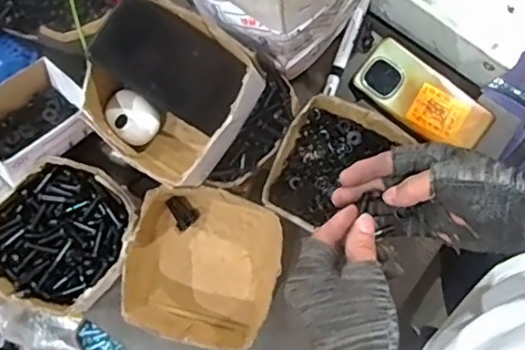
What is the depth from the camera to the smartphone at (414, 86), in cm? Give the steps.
Edge pixels: (366, 59), (479, 141)
Actual size across the line of sight: about 16.9 cm
Apparent size = sqrt((479 - 366)^2 + (141 - 59)^2) = 140 px
Focal length: about 580 px
Depth = focal length * actual size / apparent size = 580 * 16.9 / 140 = 70.0 cm
